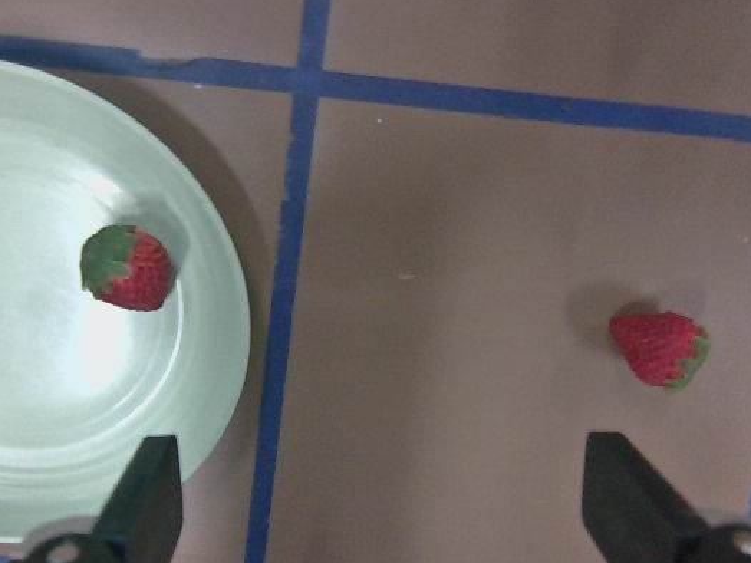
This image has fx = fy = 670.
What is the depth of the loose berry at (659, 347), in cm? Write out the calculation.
Actual size ≈ 3.0 cm
Edge pixels: (659, 312), (659, 387)
Size in the image = 387 - 312 = 75 px
Distance = focal length * actual size / size in the image = 670 * 3.0 / 75 = 26.8 cm
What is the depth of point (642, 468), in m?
0.124
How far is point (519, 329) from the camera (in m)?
0.289
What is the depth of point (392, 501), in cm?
31.7
